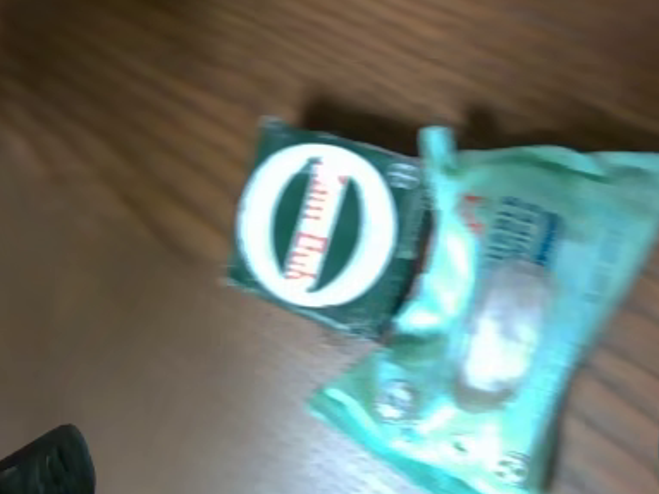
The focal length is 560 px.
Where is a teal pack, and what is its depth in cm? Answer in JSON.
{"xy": [549, 214], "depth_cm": 15.7}
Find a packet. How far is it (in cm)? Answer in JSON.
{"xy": [332, 205], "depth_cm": 18.9}
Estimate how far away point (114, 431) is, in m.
0.260
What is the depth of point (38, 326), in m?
0.276
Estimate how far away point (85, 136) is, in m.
0.261
